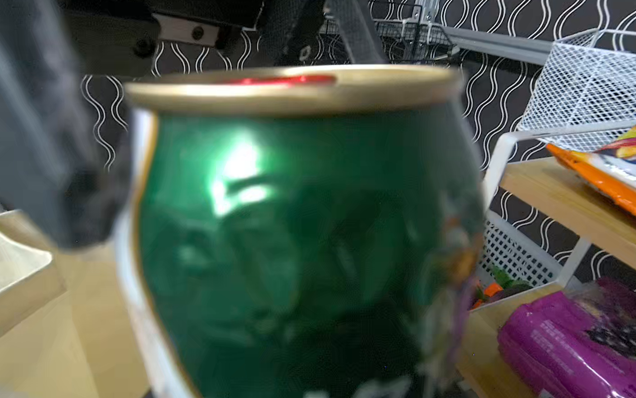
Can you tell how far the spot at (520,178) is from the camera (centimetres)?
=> About 22.6 cm.
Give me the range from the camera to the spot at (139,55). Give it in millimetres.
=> About 101 mm.
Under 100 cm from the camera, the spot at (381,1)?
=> Yes.
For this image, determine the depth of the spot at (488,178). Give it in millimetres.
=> About 239 mm.
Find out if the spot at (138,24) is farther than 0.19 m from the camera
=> No.
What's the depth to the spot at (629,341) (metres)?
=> About 0.261 m.
